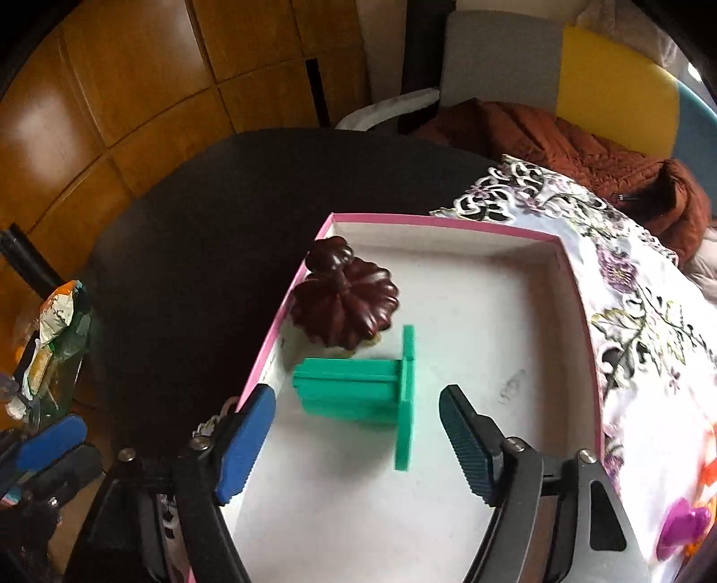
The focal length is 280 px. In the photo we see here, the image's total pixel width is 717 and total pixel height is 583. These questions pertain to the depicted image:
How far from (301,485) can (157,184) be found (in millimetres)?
717

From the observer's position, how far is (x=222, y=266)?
24.3 cm

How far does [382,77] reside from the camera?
3.068 feet

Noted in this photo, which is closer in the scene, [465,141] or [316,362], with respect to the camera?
[316,362]

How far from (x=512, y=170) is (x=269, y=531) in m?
0.394

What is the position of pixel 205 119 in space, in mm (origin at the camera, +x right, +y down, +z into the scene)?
(-461, -593, 588)

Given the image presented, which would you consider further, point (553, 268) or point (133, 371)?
point (133, 371)

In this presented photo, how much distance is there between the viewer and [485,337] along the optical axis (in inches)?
6.30

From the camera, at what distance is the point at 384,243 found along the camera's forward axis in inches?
8.37

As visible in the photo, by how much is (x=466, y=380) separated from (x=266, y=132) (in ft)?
2.050

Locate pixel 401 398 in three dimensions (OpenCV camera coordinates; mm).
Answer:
(19, 36, 111)

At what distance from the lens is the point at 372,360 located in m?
0.129

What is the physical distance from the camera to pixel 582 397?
0.110m

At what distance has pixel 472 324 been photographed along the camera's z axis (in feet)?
0.546

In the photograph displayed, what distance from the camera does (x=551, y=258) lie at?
0.166 m

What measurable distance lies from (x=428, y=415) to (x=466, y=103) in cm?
77.4

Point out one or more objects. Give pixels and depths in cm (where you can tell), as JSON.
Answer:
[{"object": "floral cloth", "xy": [636, 287]}, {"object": "purple toy", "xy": [681, 528]}, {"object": "dark brown carved pumpkin", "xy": [347, 305], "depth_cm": 14.6}]

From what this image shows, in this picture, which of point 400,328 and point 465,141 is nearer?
point 400,328
